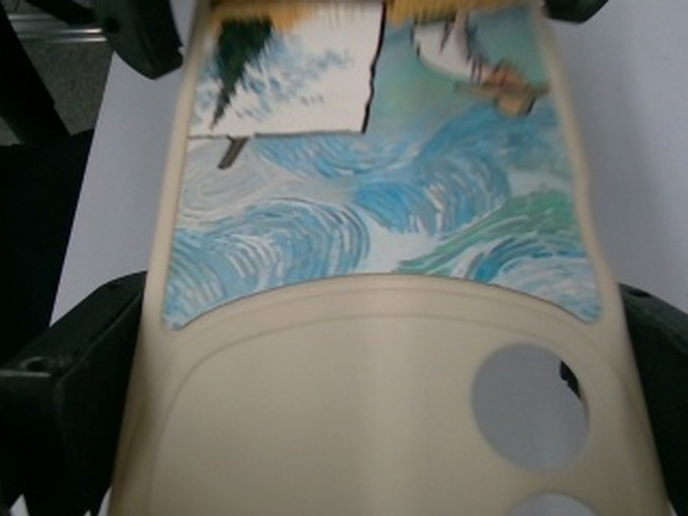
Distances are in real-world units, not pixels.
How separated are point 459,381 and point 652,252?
170mm

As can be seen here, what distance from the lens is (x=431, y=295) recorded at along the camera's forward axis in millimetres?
68

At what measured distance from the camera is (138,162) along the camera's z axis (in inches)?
8.35

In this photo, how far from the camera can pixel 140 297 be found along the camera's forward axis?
71mm

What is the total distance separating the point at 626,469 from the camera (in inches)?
2.51

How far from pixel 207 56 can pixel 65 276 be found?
0.147 metres

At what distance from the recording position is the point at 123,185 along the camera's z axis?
20.8 cm

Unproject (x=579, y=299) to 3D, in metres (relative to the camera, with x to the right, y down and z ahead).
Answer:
(0.034, 0.006, 0.069)

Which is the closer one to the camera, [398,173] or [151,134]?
[398,173]

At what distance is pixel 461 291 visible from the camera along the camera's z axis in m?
0.068

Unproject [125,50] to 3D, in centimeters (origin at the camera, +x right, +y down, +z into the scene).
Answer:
(-4.5, -4.3, 9.3)

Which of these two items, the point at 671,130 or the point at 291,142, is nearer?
the point at 291,142

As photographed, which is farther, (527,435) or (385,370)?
(527,435)

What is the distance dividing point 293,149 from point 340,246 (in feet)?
0.066

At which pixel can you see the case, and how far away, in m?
(370, 323), 0.066 m

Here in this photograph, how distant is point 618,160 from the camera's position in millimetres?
209

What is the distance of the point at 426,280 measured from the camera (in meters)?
0.068
